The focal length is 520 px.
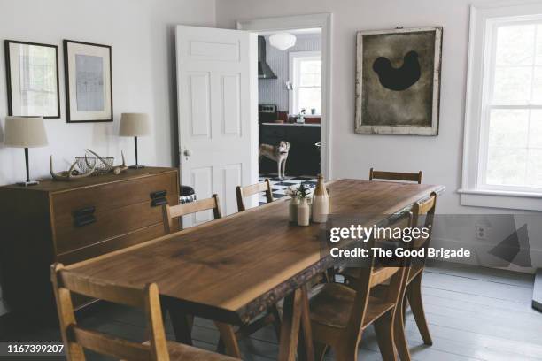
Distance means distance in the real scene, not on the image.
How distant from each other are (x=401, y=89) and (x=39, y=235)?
10.7ft

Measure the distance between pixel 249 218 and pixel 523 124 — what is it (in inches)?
113

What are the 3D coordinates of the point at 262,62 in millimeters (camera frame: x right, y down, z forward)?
(-171, -2406, 10570)

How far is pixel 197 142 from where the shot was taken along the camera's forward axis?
16.7 feet

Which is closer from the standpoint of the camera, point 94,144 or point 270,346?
point 270,346

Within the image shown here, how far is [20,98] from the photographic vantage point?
11.7ft

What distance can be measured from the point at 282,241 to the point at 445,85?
9.63ft

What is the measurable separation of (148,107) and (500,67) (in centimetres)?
313

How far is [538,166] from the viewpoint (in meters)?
4.40

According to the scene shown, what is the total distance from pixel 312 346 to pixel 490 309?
186cm

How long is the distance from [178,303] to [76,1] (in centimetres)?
317

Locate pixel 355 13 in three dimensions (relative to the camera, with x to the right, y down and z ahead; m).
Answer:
(0.80, -1.57, 4.89)

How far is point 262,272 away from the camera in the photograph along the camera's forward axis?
74.5 inches

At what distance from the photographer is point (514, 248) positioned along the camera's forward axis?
14.8 feet

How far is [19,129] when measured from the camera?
3.29 meters

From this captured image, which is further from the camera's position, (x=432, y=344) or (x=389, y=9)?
(x=389, y=9)

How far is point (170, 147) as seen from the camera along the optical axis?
5.12 meters

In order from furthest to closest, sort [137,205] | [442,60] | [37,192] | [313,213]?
[442,60], [137,205], [37,192], [313,213]

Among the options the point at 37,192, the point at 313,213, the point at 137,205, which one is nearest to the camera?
the point at 313,213

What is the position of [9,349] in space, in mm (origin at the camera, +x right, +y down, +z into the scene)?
(-1572, 1014, 3121)

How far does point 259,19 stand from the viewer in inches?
211

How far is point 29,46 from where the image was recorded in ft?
11.8

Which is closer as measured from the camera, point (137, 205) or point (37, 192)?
point (37, 192)
